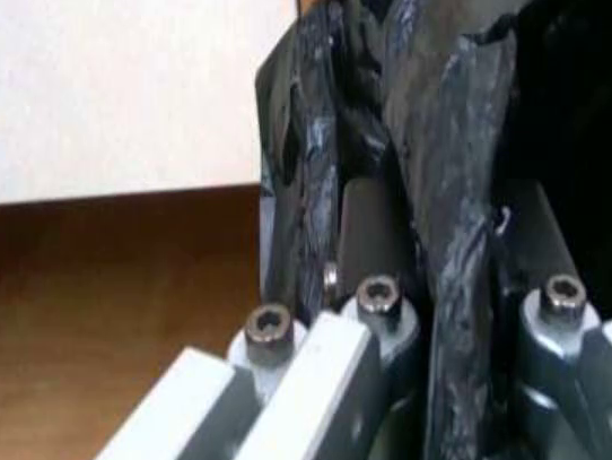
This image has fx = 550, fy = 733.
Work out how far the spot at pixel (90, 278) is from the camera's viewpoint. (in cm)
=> 57.0 centimetres
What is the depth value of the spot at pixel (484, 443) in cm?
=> 9.0 centimetres
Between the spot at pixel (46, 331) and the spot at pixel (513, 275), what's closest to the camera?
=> the spot at pixel (513, 275)
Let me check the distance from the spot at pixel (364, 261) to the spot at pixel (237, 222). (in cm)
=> 49.6 centimetres
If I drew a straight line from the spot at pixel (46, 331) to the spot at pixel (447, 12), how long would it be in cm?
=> 51.1 centimetres
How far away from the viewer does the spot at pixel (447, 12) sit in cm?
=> 10.4 centimetres
